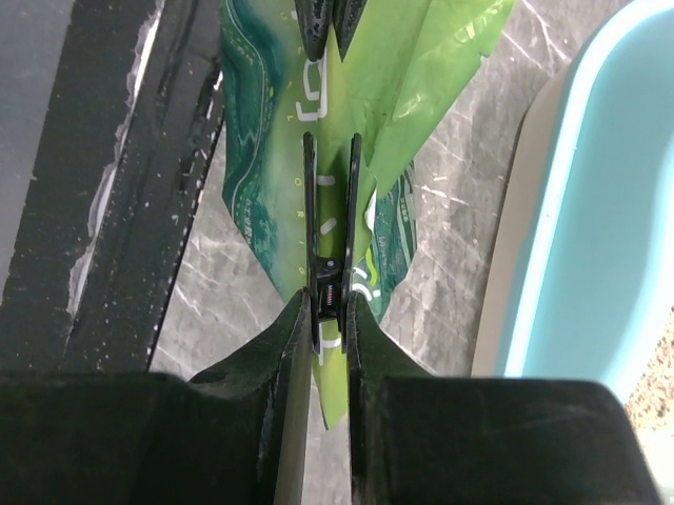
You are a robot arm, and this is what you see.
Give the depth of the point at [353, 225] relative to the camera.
approx. 14.2 centimeters

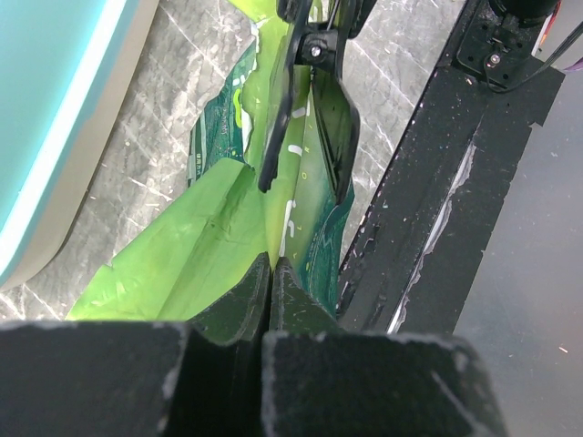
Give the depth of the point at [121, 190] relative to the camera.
approx. 32.7 centimeters

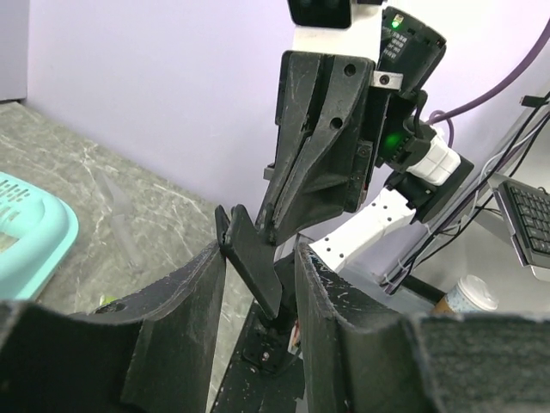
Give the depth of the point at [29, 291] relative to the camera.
approx. 36.1 centimeters

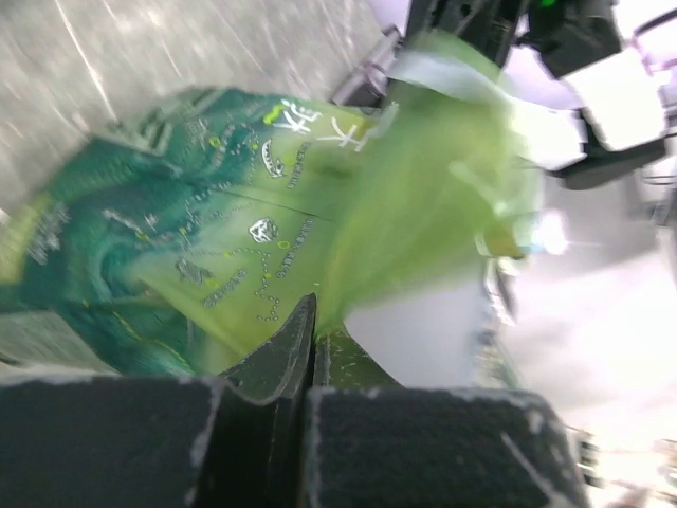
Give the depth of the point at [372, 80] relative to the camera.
approx. 60.5 centimeters

